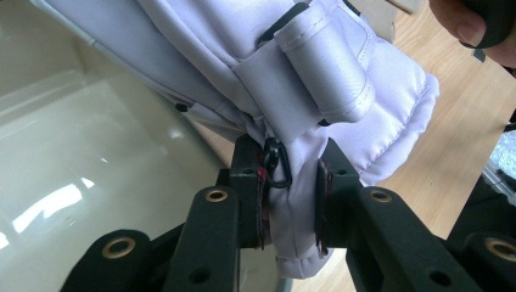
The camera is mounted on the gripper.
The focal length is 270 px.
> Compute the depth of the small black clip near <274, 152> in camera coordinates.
The small black clip near <274, 152> sits about 8.5cm away.
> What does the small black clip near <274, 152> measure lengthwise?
It measures roughly 1.7cm.
